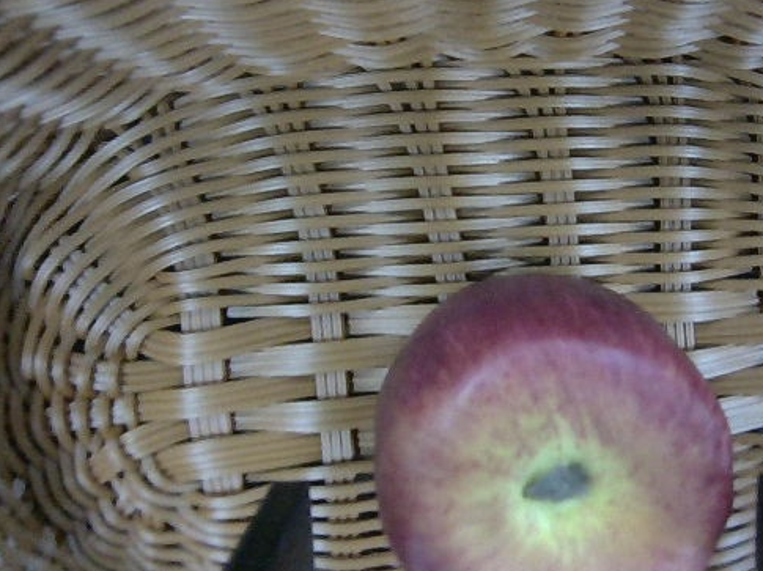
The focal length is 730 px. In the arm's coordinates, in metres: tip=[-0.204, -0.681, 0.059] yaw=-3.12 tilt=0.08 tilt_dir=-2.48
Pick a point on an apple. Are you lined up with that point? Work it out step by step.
Apple: pixel (554, 472)
Where the gripper would land: (528, 493)
Offset right in the picture ≈ 0.001 m
Offset up in the picture ≈ 0.017 m
Picture right, in the arm's axes = (cos(yaw), sin(yaw)) = (cos(-3.12), sin(-3.12)) = (-1.000, -0.022)
Picture up, in the arm's axes = (-sin(yaw), cos(yaw)) = (0.022, -1.000)
Move = offset right × picture right + offset up × picture up = 0.001 × (-1.000, -0.022) + 0.017 × (0.022, -1.000) = (-0.001, -0.017) m
Target = tip + move = (-0.204, -0.681) + (-0.001, -0.017) = (-0.205, -0.698) m
Length of the move = √((-0.001)² + (-0.017)²) = 0.017 m
Lined up (within 0.02 m)? 0.017 < 0.02, so yes
